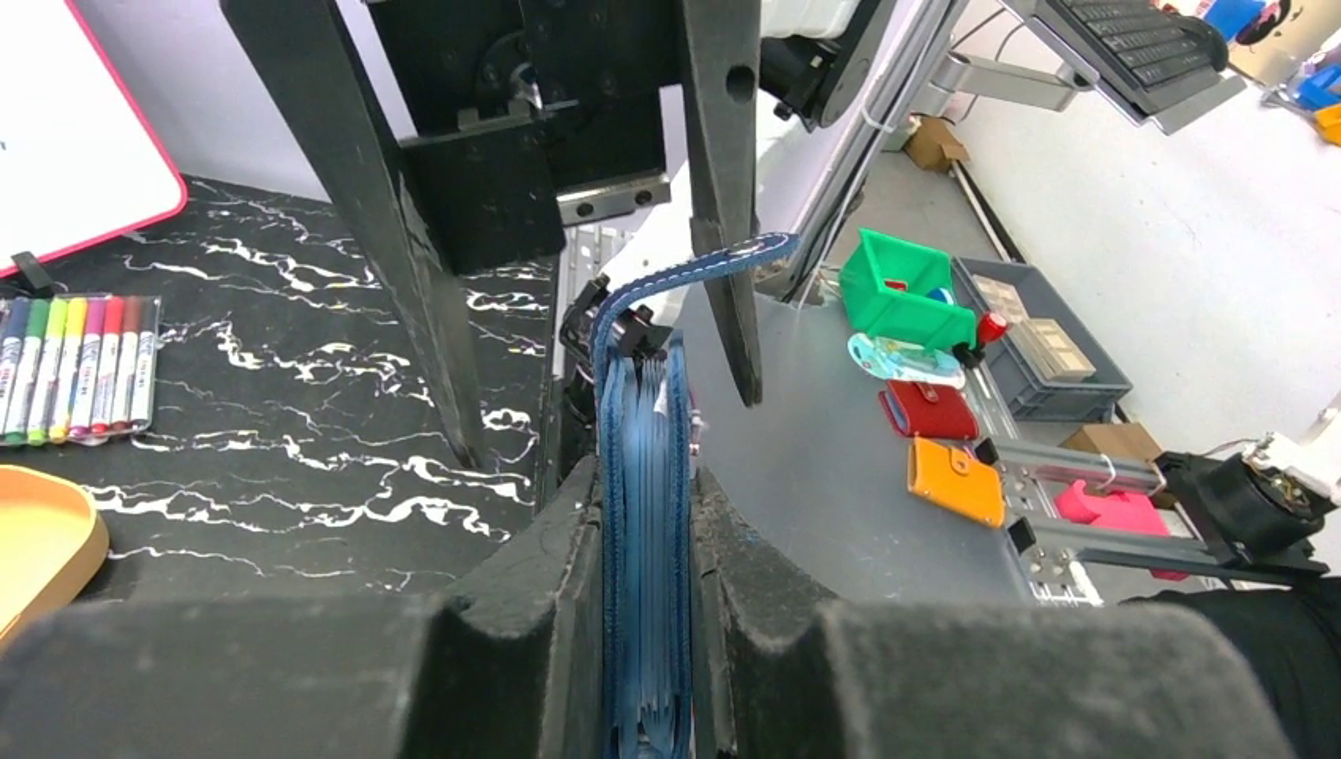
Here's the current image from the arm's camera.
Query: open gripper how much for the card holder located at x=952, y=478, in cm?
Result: Roughly 12 centimetres.
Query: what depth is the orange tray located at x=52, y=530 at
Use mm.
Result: Roughly 454 millimetres from the viewpoint.
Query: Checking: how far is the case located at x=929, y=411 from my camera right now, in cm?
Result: About 82 centimetres.
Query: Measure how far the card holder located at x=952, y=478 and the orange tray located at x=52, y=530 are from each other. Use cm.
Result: Estimated: 79 centimetres.
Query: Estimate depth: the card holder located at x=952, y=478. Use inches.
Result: That's 30 inches.
